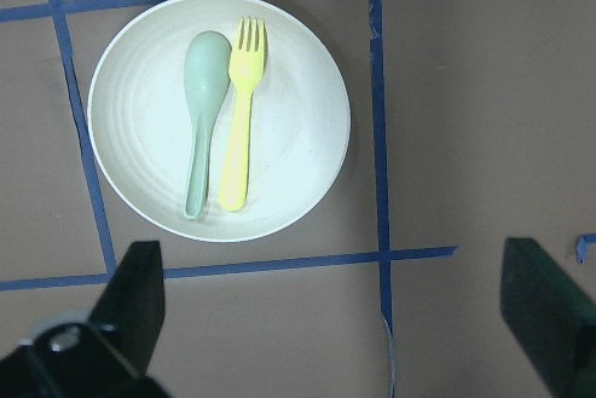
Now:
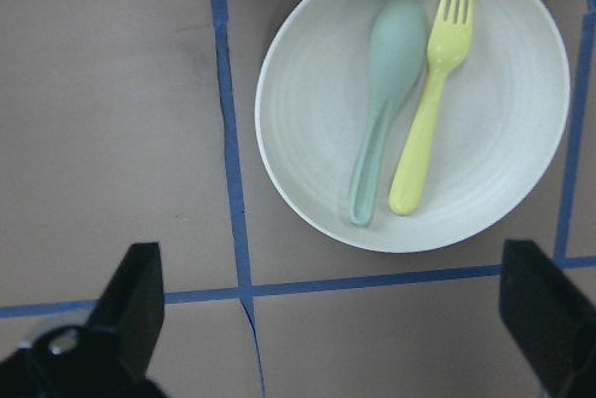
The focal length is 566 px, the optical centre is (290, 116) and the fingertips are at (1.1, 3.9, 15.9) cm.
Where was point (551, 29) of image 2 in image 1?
[326, 54]
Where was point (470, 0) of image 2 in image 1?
[261, 31]
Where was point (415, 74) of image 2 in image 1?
[223, 92]
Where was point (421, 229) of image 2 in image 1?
[247, 222]
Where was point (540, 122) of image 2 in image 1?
[332, 129]
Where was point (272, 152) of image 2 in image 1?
[113, 160]
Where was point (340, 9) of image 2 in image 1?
[156, 41]
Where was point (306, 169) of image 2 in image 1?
[147, 173]
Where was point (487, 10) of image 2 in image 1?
[279, 38]
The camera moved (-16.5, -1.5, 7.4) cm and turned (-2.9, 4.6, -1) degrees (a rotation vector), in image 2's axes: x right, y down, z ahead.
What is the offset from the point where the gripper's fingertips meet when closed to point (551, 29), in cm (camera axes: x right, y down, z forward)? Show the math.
Match in image 1: (326, 54)
Lens distortion: small
With the camera's turn undone = (326, 54) rotated by (2.9, -4.6, 1) degrees = (282, 25)
Shift in x = 282 - 551 = -269 px
Pixels from centre = 282 - 290 = -8 px
Depth = (focal length * move right - pixels from centre * move ahead) / shift = (566 * (-16.5) - (-8) * 7.4) / (-269) = (-9339 - (-59.2)) / (-269) = -9279.8 / (-269) = 34.5 cm
Right of the camera = (x - centre x) * depth / focal length = (551 - 290) * 34.5 / 566 = 15.9 cm
Down from the camera = (y - centre y) * depth / focal length = (29 - 116) * 34.5 / 566 = -5.3 cm
From the fingertips = (right, down, depth) - fingertips = (15.9, -5.3, 34.5) - (1.1, 3.9, 15.9) = (14.8, -9.2, 18.6) cm
Between the fingers? no
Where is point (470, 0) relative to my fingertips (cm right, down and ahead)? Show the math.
Match in image 1: (261, 31)
Lens distortion: small
With the camera's turn undone = (261, 31) rotated by (2.9, -4.6, 1) degrees = (216, 0)
Shift in x = 216 - 470 = -254 px
Pixels from centre = 216 - 290 = -74 px
Depth = (focal length * move right - pixels from centre * move ahead) / shift = (566 * (-16.5) - (-74) * 7.4) / (-254) = (-9339 - (-547.6)) / (-254) = -8791.4 / (-254) = 34.6 cm
Right of the camera = (x - centre x) * depth / focal length = (470 - 290) * 34.6 / 566 = 11.0 cm
Down from the camera = (y - centre y) * depth / focal length = (0 - 116) * 34.6 / 566 = -7.1 cm
From the fingertips = (right, down, depth) - fingertips = (11.0, -7.1, 34.6) - (1.1, 3.9, 15.9) = (9.9, -11.0, 18.7) cm
Between the fingers? no
